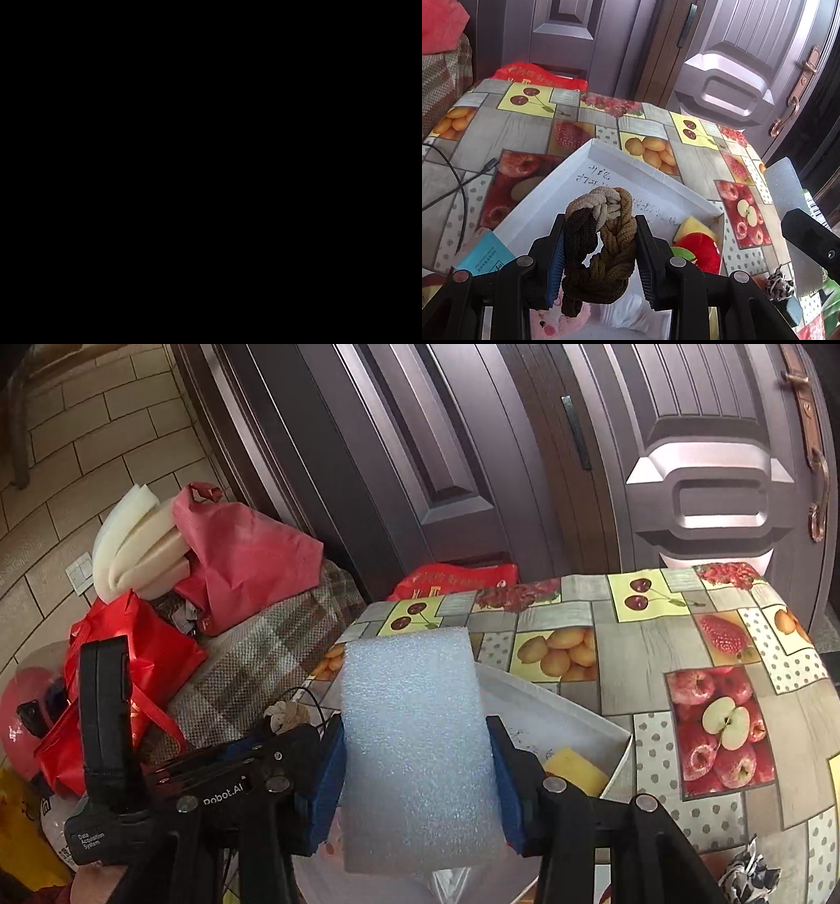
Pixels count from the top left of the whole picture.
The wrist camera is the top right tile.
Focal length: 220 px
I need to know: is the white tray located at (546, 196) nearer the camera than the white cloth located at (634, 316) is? no
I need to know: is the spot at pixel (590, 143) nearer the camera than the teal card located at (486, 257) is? no
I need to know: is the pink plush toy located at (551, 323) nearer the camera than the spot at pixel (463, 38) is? yes
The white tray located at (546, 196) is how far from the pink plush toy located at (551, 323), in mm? 164 mm
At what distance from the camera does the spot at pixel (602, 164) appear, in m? 0.350 m
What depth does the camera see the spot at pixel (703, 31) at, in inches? 24.6 in
